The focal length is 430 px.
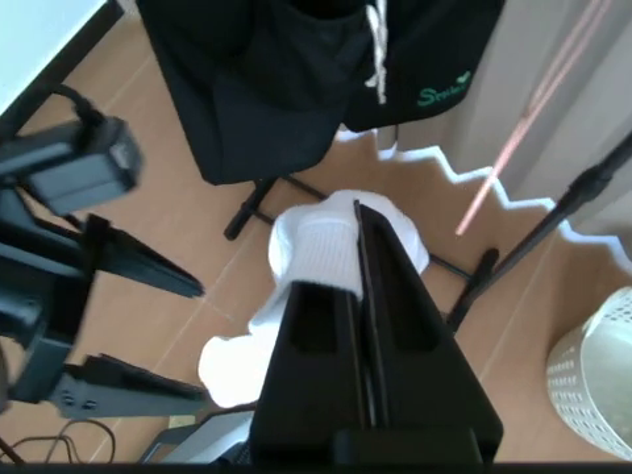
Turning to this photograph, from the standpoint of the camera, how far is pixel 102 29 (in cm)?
185.6

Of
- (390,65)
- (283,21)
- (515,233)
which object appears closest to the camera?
(283,21)

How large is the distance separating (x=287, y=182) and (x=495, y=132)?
2.307 feet

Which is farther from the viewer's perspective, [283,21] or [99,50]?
[99,50]

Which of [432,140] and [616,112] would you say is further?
[432,140]

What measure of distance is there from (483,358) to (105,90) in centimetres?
176.3

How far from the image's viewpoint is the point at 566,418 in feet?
3.790

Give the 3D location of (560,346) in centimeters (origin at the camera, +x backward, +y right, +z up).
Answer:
(-117.4, 67.5, -30.4)

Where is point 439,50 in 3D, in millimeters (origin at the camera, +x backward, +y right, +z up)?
(-670, 194, 291)

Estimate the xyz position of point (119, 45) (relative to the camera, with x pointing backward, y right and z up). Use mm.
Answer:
(-1859, -853, 833)

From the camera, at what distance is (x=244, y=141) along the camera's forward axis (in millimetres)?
754

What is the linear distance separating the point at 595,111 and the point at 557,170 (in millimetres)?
275

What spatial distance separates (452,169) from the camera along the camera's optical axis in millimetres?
1446

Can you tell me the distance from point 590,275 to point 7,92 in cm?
225.2

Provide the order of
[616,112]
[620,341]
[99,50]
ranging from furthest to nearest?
[99,50] → [620,341] → [616,112]

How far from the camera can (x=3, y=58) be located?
1.649 metres

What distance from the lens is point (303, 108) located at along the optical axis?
26.36 inches

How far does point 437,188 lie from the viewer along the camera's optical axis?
1464 millimetres

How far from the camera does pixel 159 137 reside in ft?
5.512

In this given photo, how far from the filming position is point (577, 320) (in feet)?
4.202

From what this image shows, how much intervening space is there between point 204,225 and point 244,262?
8.17 inches

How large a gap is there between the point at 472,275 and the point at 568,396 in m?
0.419

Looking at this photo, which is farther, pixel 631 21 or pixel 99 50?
pixel 99 50
